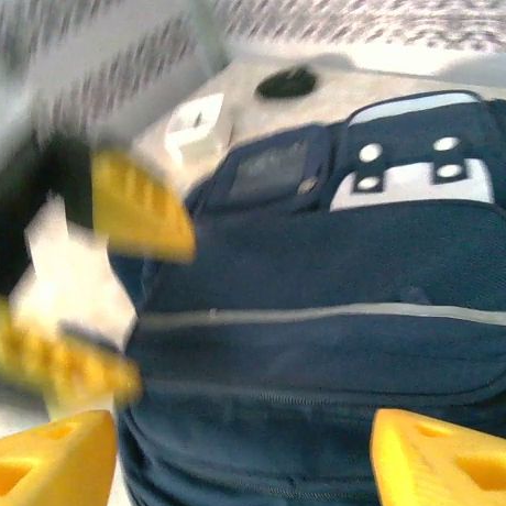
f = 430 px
Projected onto the approach axis, the distance from the fingertips to the bag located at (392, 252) comes to 192 mm.
Compared with the fingertips, the bag sits off to the side by 99 mm to the right.
